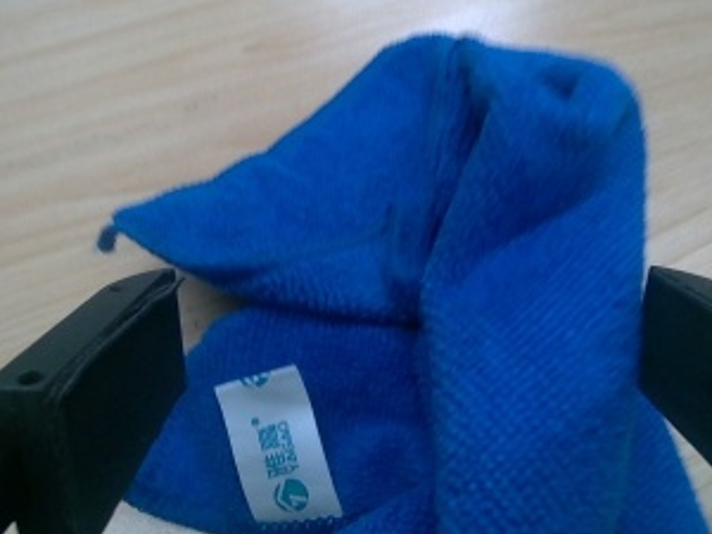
Can you tell me which is farther away, the spot at (155, 492) or the spot at (321, 309)?
1. the spot at (155, 492) 2. the spot at (321, 309)
2
Can you tell me which is farther away, the spot at (594, 359) or the spot at (257, 86)?
1. the spot at (257, 86) 2. the spot at (594, 359)
1
Can you tell me which is farther away, the spot at (48, 84) or the spot at (283, 490)?
1. the spot at (48, 84) 2. the spot at (283, 490)
1
